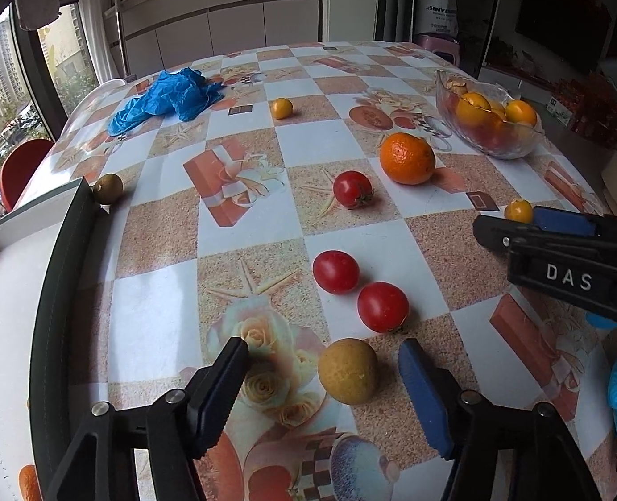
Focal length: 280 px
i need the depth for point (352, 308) 13.3 centimetres
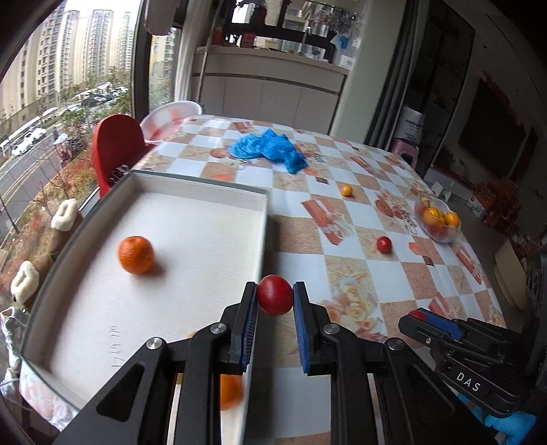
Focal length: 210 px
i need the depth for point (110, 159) 62.9 centimetres
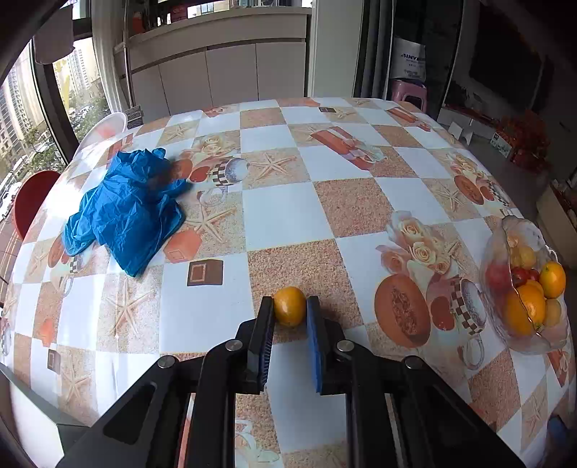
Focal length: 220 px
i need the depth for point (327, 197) 18.5 centimetres
